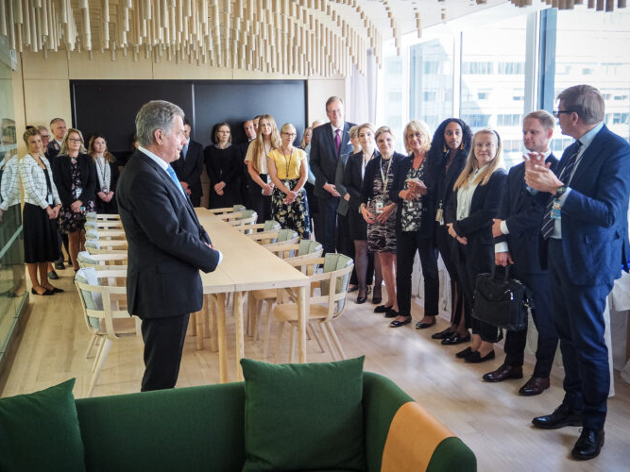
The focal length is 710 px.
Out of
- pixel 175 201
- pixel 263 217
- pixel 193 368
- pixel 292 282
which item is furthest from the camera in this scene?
pixel 263 217

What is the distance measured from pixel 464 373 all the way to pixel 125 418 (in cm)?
350

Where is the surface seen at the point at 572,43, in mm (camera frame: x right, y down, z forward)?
(2474, -1844, 6844)

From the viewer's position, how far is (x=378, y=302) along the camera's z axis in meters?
8.11

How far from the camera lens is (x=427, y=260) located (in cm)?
694

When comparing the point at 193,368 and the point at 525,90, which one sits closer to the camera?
the point at 193,368

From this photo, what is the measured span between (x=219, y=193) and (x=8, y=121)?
395 centimetres

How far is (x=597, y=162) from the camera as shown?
4196mm

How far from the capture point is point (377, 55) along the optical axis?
23.6 ft

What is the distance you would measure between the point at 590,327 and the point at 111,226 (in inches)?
239

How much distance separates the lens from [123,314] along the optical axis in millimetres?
5118

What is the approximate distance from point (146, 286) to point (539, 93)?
500 cm

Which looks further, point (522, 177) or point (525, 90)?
point (525, 90)

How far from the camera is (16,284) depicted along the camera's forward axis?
298 inches

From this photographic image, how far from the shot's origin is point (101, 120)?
11.7 metres

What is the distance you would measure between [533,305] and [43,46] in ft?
27.4

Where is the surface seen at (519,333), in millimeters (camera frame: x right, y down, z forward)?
(1580, 757, 5519)

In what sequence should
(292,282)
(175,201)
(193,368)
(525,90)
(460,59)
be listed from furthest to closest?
(460,59)
(525,90)
(193,368)
(292,282)
(175,201)

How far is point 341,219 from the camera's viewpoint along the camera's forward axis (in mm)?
8787

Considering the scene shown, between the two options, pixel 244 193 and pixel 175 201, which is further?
pixel 244 193

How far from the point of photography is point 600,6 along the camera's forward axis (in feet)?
12.3

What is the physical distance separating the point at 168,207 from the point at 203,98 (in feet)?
28.4

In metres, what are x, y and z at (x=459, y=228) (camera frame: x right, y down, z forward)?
(1.19, -0.06, 5.86)
